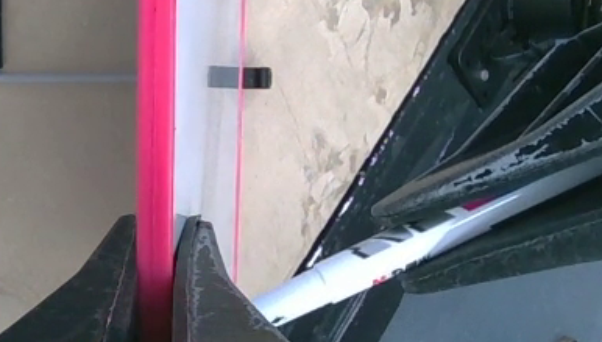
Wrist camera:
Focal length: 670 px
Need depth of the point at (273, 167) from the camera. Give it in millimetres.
464 millimetres
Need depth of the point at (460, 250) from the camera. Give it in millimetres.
159 millimetres
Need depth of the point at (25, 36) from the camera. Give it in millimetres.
318 millimetres
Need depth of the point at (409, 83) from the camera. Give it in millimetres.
554 millimetres
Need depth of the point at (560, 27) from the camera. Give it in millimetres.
582 millimetres
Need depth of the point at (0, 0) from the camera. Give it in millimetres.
304 millimetres
